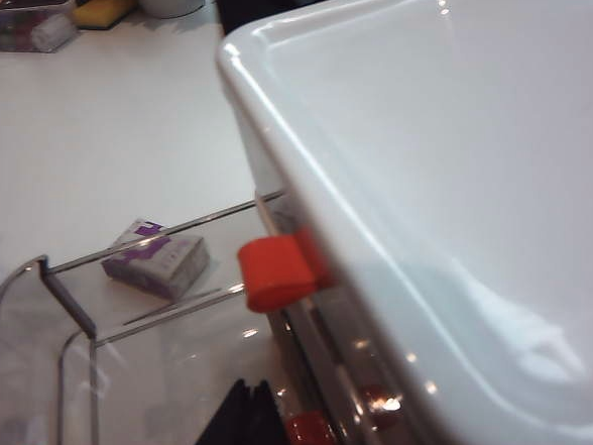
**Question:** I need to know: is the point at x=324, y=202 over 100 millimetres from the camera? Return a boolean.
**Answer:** false

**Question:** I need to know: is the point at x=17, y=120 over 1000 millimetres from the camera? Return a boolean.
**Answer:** false

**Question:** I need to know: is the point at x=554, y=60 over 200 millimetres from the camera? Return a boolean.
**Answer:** false

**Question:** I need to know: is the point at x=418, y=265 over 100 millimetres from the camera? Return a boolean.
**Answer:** false

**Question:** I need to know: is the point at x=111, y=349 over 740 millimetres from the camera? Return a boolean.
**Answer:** false

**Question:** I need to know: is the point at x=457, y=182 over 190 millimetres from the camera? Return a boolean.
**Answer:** false

